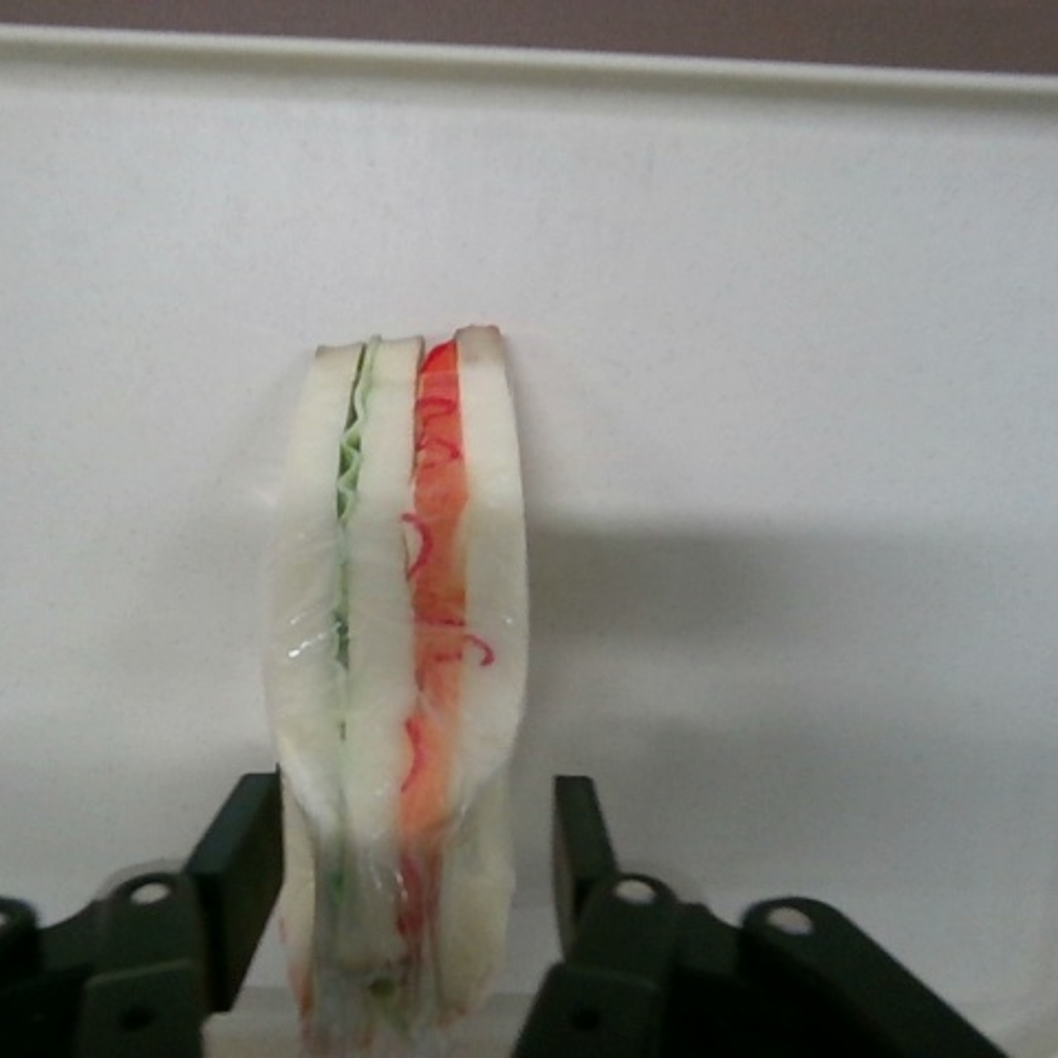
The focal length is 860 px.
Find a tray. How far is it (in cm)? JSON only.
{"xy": [832, 331], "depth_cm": 21.3}
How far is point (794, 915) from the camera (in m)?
0.106
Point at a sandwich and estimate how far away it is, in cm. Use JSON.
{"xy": [402, 620], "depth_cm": 15.5}
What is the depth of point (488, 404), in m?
0.174
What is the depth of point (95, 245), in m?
0.206
